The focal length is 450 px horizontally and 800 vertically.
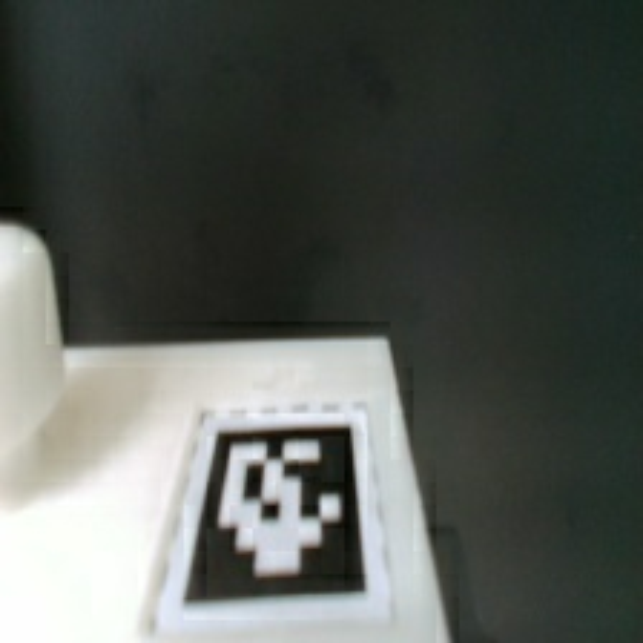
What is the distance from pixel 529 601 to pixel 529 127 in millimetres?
95

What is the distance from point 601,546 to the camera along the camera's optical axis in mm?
160

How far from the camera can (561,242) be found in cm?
13.9

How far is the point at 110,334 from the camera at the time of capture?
0.141m

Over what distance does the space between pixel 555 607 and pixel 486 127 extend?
0.334ft

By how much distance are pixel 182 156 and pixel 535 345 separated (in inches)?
4.47

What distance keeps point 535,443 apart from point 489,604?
0.038 metres

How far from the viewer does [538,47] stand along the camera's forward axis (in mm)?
128

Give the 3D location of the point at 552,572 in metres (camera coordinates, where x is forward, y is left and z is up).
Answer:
(0.161, -0.080, -0.051)

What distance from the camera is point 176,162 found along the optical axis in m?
0.132

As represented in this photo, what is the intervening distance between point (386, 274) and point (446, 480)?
1.84 inches

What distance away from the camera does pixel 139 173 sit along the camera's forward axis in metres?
0.132

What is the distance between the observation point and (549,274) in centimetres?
14.1

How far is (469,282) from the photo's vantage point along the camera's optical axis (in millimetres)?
140

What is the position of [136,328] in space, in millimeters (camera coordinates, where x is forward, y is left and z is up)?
(141, 59, -2)

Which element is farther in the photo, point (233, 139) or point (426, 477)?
point (426, 477)

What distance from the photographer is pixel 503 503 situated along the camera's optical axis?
156mm

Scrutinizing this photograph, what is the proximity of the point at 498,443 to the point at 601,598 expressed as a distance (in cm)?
5.5

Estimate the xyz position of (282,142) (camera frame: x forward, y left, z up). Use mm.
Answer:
(131, 13, 28)

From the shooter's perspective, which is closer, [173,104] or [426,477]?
[173,104]

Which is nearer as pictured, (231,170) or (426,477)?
(231,170)
